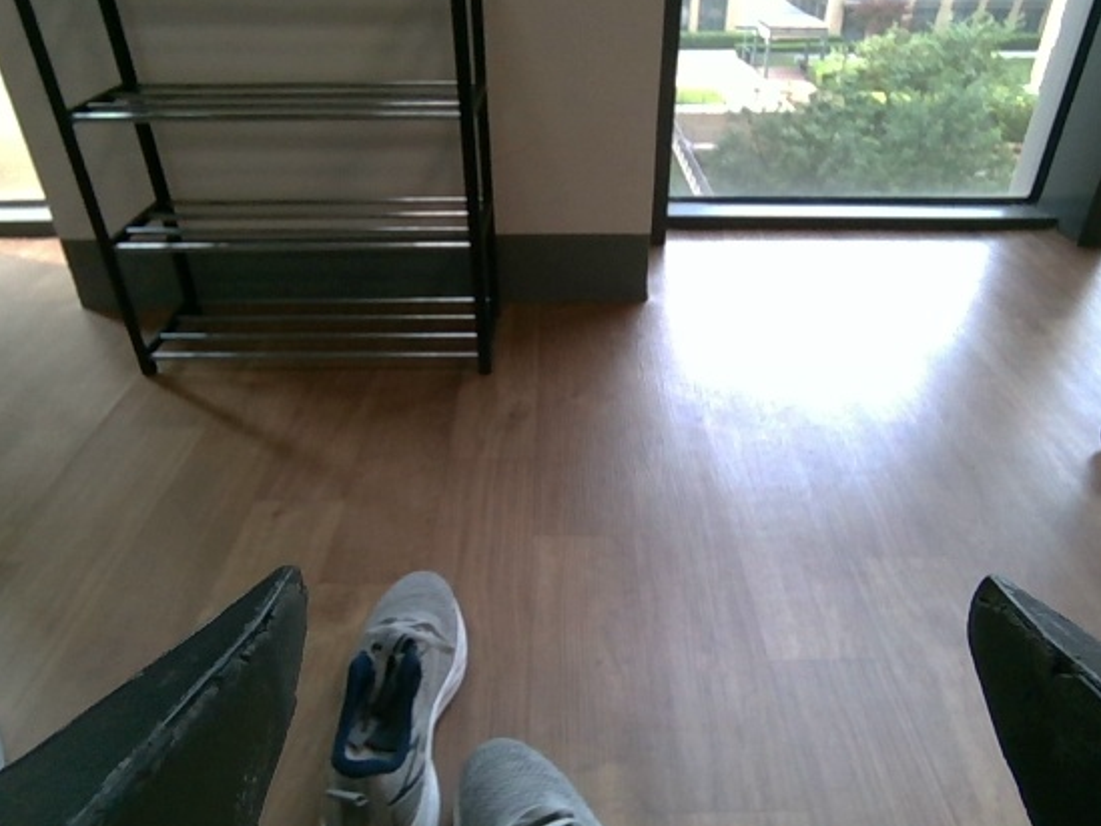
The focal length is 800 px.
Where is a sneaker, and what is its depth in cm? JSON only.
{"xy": [406, 672], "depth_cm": 58.8}
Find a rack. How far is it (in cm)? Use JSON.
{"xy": [193, 337], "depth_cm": 119.2}
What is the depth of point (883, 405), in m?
1.070
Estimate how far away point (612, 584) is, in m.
0.793
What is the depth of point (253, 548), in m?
0.829
